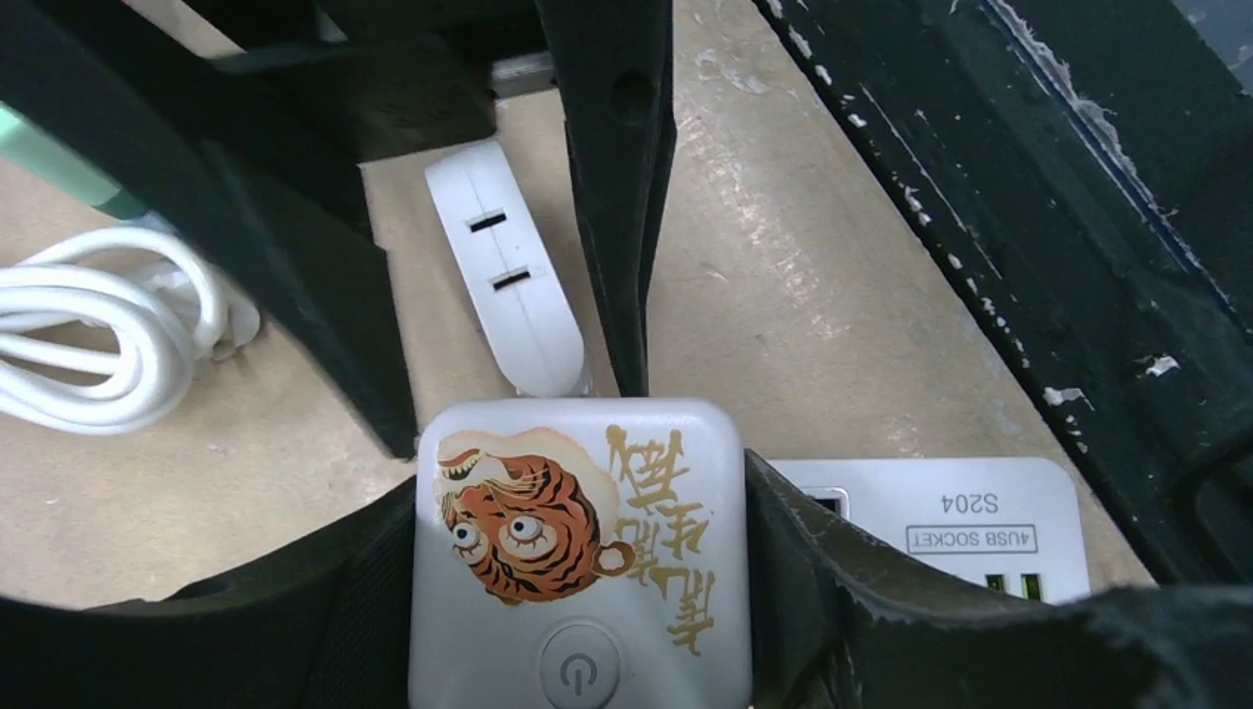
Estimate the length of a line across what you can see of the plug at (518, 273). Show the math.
Actual size ≈ 1.7 cm
Endpoints: (470, 294), (551, 260)
Size in pixels = sqrt((551 - 470)^2 + (294 - 260)^2) = 88 px
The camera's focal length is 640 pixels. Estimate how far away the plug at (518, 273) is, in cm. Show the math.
Depth = focal length * actual size / size in pixels = 640 * 1.7 / 88 = 12.4 cm
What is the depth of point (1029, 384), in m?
0.198
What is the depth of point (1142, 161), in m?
0.203
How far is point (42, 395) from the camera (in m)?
0.178
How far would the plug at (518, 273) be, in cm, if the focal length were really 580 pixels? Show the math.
Depth = focal length * actual size / size in pixels = 580 * 1.7 / 88 = 11.2 cm
